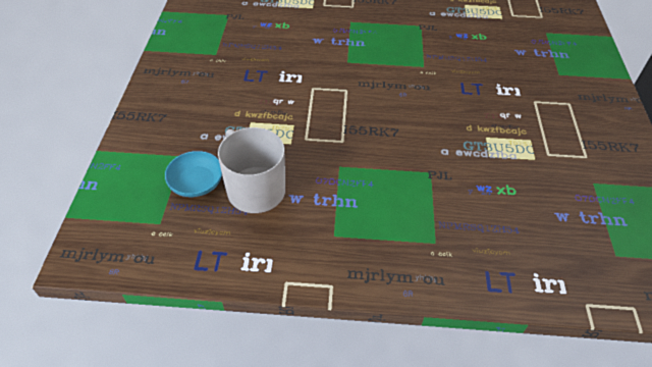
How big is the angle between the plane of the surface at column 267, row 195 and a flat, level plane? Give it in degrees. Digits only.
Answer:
88
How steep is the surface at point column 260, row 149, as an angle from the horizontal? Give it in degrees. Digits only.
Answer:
89
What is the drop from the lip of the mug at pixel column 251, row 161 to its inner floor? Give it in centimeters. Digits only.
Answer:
8.4
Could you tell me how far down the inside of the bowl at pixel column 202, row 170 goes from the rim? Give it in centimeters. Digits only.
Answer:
1.9
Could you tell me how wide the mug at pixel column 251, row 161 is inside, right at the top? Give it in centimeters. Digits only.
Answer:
9.0
